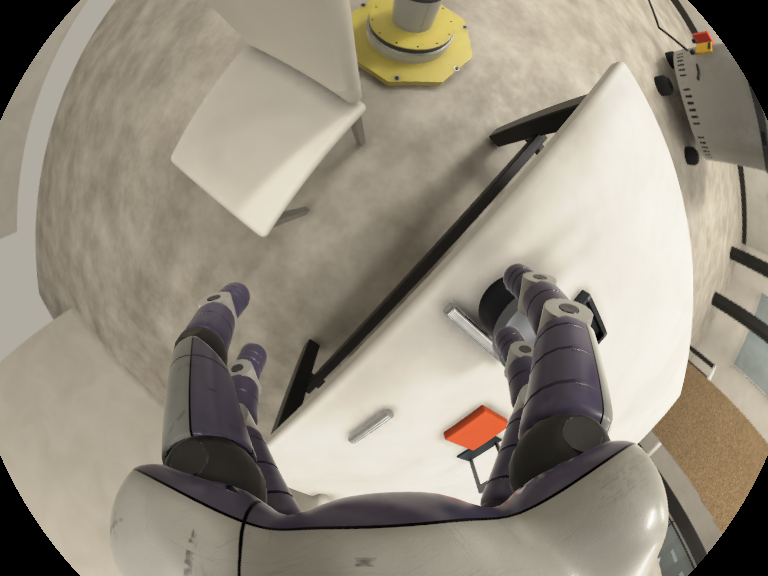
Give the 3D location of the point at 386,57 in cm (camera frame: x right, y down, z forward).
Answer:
(1.1, -97.2, 75.1)

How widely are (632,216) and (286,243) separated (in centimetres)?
123.4

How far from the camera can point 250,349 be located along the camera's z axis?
0.193m

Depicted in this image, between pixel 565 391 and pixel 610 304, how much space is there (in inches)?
23.18

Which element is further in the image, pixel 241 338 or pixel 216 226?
pixel 241 338

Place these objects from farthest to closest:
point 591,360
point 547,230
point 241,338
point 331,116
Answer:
point 241,338 → point 331,116 → point 547,230 → point 591,360

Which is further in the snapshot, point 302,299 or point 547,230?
point 302,299

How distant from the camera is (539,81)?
80.1 cm

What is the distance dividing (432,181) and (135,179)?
1.696 m

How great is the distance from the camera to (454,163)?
3.221ft

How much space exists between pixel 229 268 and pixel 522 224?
1261mm

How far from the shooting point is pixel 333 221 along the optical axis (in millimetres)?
1061

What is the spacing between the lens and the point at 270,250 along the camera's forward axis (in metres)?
1.093

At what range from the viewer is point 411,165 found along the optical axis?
38.71 inches

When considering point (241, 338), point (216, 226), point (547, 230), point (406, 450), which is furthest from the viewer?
point (241, 338)

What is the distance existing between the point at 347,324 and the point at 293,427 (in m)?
0.765

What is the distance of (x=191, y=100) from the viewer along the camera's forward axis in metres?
0.764

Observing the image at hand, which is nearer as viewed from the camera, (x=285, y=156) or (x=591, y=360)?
(x=591, y=360)

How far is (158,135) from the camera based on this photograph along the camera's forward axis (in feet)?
2.633

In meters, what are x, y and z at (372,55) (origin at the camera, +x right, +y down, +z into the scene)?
(-0.049, -0.981, 0.745)

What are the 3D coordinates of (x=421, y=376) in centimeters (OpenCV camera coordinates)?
(6.9, 16.4, 44.5)

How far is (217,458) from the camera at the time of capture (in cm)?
4.2

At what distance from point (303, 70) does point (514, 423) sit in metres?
0.700
